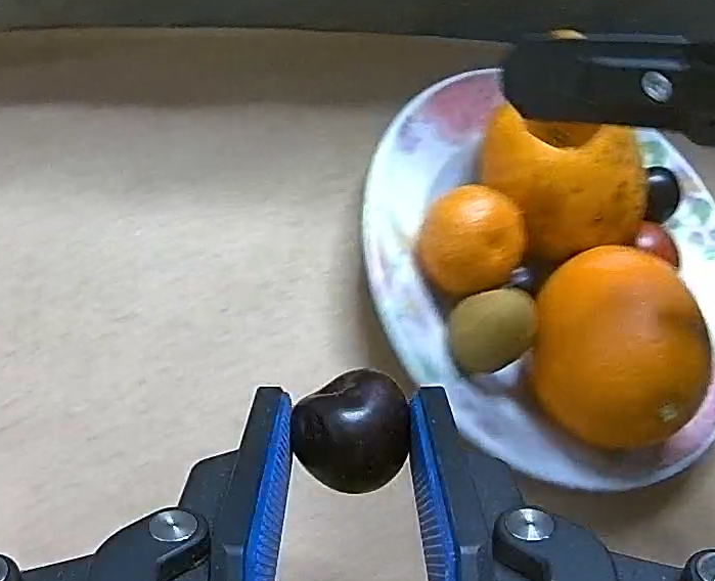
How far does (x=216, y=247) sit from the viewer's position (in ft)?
0.717

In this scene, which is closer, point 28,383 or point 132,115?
point 28,383

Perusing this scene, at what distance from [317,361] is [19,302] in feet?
0.342

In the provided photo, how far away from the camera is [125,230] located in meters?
0.210

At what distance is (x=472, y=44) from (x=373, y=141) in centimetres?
7.5

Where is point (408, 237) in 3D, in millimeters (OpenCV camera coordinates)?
(18, -18, 218)

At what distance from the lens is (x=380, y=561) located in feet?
0.629

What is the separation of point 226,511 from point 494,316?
130mm

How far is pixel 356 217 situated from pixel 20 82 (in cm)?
14.8

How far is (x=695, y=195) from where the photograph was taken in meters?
0.263

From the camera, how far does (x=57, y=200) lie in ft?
0.678

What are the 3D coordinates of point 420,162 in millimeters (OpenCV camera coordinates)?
(24, -48, 232)

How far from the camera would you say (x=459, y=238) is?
201 mm

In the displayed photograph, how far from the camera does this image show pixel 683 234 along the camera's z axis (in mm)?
262

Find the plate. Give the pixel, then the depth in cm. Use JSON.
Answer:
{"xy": [389, 268], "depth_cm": 20.4}

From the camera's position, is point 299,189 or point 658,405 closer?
point 658,405

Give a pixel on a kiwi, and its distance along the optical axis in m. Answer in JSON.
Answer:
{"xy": [492, 329], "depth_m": 0.195}

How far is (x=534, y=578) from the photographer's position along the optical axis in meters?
0.071

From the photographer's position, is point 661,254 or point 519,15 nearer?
point 661,254
